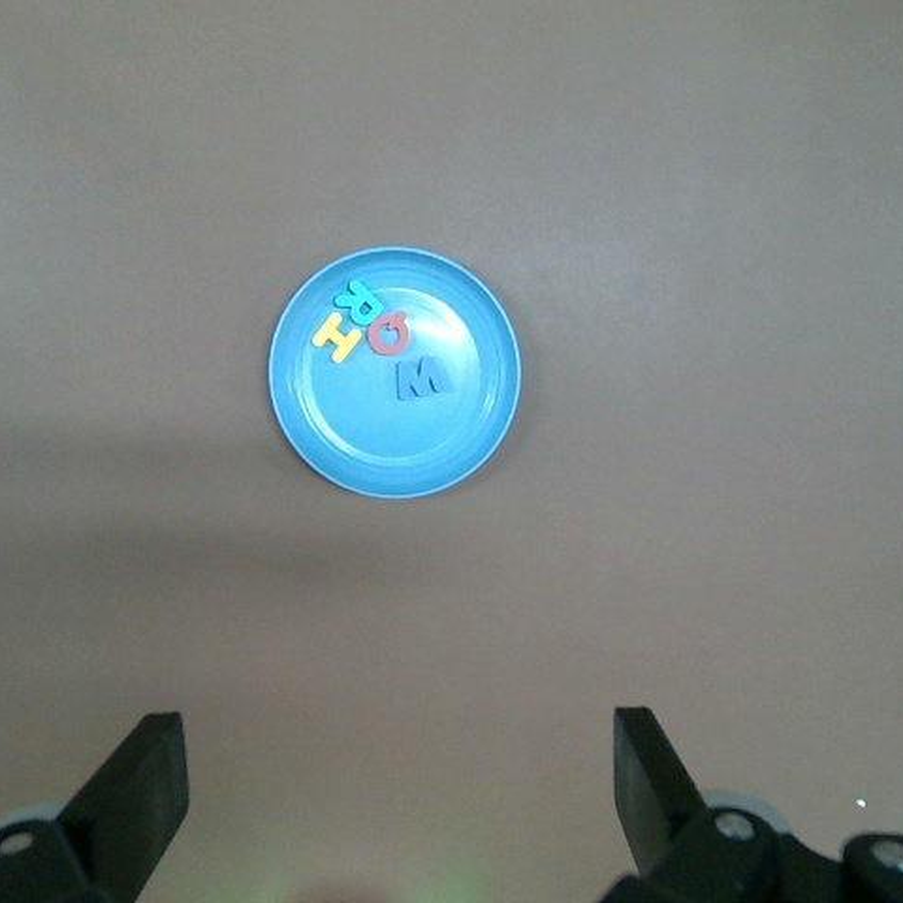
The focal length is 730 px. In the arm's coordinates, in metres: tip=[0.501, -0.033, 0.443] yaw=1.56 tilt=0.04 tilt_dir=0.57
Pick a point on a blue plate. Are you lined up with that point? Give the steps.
Blue plate: at (409, 443)
Going straight down, the gripper lands at: (419, 448)
Offset right in the image: about -0.009 m
Offset up in the image: about 0.005 m
Image right, in the arm's axes = (cos(yaw), sin(yaw)) = (cos(1.56), sin(1.56)) = (0.011, 1.000)
Image up, in the arm's axes = (-sin(yaw), cos(yaw)) = (-1.000, 0.011)
Move = offset right * image right + offset up * image up = -0.009 * (0.011, 1.000) + 0.005 * (-1.000, 0.011) = (-0.005, -0.009) m
Goal = tip + move = (0.501, -0.033) + (-0.005, -0.009) = (0.496, -0.042) m
Distance to move = sqrt((-0.005)^2 + (-0.009)^2) = 0.010 m
Lined up (within 0.02 m)? 0.010 < 0.02, so yes
